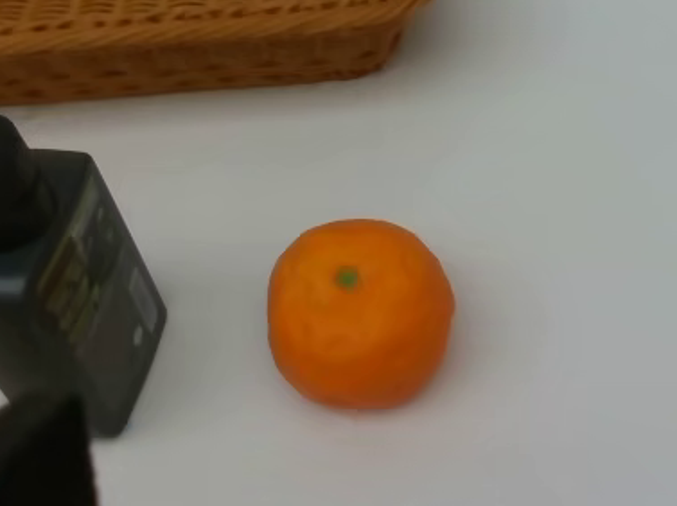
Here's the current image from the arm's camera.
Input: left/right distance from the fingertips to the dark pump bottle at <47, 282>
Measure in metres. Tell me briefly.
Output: Should be 0.144 m to the left.
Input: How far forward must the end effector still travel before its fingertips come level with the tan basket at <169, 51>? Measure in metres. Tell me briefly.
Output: The tan basket at <169, 51>: 0.400 m.
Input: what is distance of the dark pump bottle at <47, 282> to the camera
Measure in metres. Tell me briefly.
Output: It's roughly 0.362 m from the lens.
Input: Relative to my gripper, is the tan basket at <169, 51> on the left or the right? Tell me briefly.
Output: That's left.
